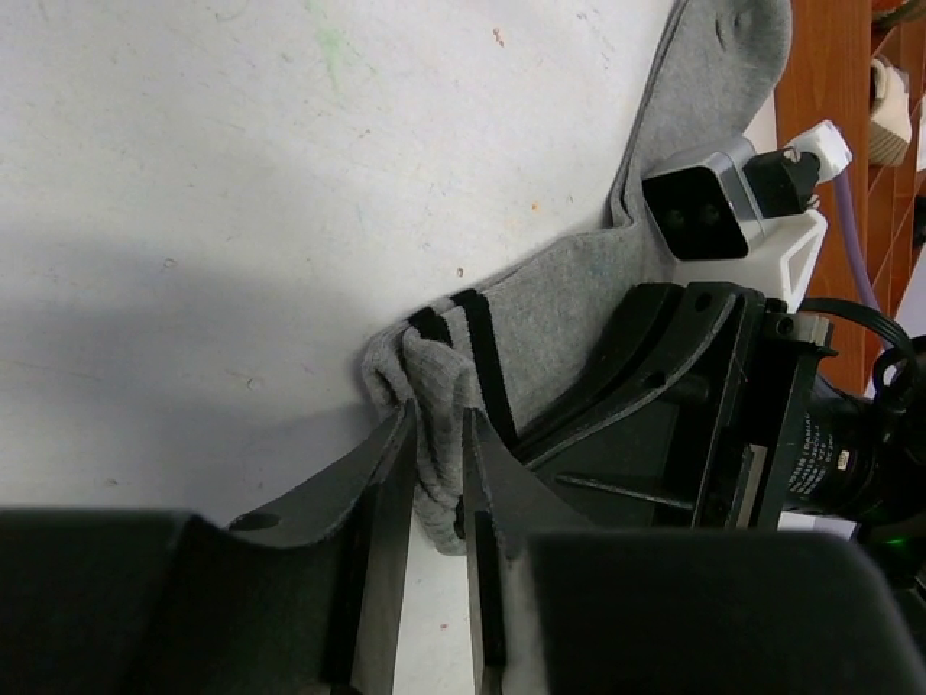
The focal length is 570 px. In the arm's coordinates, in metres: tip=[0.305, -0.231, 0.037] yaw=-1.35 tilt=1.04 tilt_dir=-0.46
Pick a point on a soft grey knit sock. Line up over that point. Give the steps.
Soft grey knit sock: at (502, 346)
Spot straight below the gripper: (385, 404)
Offset right in the image ~ 0.049 m
Offset up in the image ~ 0.013 m
Image right, in the arm's axes = (cos(yaw), sin(yaw)) = (cos(-1.35), sin(-1.35)) = (0.219, -0.976)
Image up, in the arm's axes = (-sin(yaw), cos(yaw)) = (0.976, 0.219)
Move = offset right * image right + offset up * image up = 0.049 * (0.219, -0.976) + 0.013 * (0.976, 0.219) = (0.023, -0.045) m
Target = tip + move = (0.305, -0.231) + (0.023, -0.045) = (0.328, -0.276) m
Distance to move = sqrt(0.023**2 + (-0.045)**2) = 0.051 m
Lined up already (within 0.02 m)? 0.051 >= 0.02, so no
